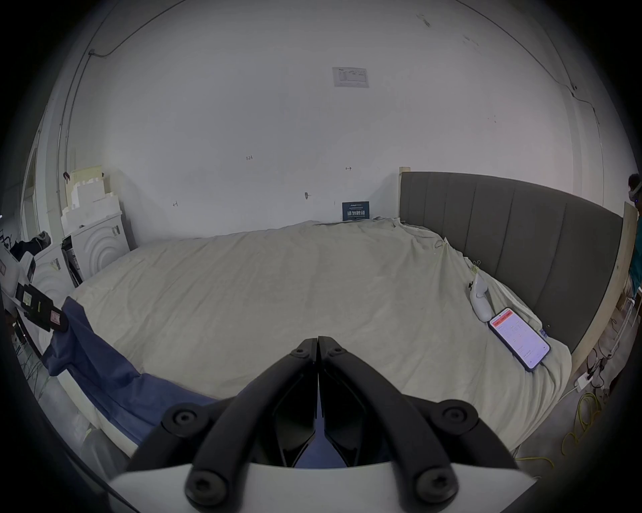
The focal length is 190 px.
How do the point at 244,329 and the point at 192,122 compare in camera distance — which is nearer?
the point at 244,329

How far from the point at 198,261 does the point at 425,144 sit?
1498 mm

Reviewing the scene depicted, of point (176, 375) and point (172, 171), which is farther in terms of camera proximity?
point (172, 171)

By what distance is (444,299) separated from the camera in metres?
0.387

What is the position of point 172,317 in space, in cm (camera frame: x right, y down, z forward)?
(-39.8, 16.2, 38.8)

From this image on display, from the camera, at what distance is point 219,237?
3.421ft

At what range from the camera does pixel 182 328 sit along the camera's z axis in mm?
358

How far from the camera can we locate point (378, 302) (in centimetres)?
41.9

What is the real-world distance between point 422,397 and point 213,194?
139.8 centimetres

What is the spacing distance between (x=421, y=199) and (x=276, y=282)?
75.2 cm

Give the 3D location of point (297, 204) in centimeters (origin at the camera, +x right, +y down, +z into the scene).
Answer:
(-15.4, -33.0, 116.6)

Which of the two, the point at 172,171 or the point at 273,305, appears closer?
the point at 273,305

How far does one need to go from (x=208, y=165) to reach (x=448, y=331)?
4.729 ft

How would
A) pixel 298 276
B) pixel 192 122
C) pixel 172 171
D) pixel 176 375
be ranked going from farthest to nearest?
pixel 172 171, pixel 192 122, pixel 298 276, pixel 176 375

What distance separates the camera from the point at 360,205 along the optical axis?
1185 millimetres

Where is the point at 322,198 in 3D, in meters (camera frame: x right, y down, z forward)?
(0.009, -0.369, 1.159)

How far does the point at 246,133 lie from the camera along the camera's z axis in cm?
96.0

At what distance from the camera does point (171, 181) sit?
102.7cm

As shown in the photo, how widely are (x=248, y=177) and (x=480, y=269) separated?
1258mm

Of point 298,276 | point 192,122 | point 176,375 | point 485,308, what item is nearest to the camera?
point 176,375

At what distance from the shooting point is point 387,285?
46.8cm

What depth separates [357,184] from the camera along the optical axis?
1.130 metres

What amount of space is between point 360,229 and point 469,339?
0.724 meters
